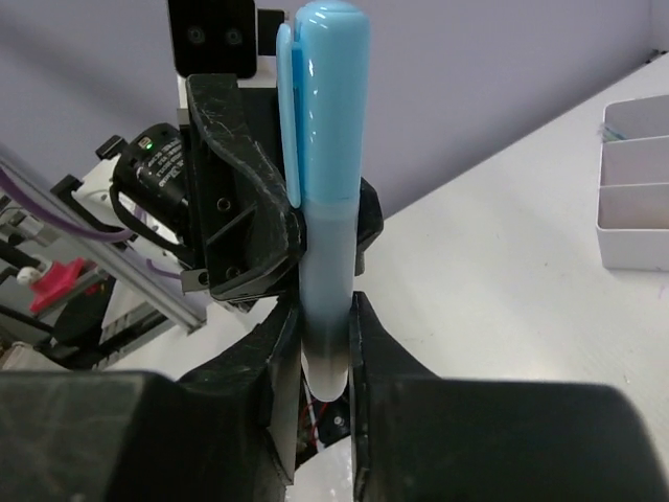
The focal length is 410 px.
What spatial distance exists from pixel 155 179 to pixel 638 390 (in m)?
0.462

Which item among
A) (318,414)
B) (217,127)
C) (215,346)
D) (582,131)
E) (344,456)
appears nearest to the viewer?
(217,127)

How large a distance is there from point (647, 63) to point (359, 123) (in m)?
0.919

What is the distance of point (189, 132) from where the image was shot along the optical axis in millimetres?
187

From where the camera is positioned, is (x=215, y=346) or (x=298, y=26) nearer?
(x=298, y=26)

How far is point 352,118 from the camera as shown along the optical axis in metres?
0.088

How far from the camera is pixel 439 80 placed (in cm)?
68.3

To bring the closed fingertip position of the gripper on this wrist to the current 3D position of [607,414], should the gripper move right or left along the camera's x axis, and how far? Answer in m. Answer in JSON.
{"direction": "right", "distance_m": 0.027}

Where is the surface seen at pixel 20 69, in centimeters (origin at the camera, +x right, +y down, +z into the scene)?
(-42.0, -23.2, 52.8)

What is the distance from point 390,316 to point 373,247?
0.157 m

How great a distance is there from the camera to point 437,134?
0.737 m

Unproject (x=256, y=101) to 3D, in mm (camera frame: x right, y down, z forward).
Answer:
(-41, -69, 194)

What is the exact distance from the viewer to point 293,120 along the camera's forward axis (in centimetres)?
9.1

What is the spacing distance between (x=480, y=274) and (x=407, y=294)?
0.359 feet

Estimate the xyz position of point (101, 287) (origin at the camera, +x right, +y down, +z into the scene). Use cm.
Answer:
(-74.8, 12.1, 125.9)

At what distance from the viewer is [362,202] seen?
4.64 inches

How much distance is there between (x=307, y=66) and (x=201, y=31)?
0.491 ft

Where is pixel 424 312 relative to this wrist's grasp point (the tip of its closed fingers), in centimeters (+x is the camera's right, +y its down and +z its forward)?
(12.0, 7.1, 42.9)

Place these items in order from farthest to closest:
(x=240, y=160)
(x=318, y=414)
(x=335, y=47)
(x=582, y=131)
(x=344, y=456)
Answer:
1. (x=582, y=131)
2. (x=318, y=414)
3. (x=344, y=456)
4. (x=240, y=160)
5. (x=335, y=47)

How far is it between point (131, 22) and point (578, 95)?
2.480 ft

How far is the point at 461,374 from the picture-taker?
491 millimetres

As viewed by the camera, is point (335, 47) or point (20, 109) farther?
point (20, 109)

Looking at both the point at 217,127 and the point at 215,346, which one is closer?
the point at 217,127

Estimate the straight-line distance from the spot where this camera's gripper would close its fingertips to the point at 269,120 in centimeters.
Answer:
9.6

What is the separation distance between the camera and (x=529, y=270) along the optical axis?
1.772 feet

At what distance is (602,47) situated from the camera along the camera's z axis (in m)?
0.723

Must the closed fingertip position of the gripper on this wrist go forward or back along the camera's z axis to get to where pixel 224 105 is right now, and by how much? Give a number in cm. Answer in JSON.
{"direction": "forward", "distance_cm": 2.2}
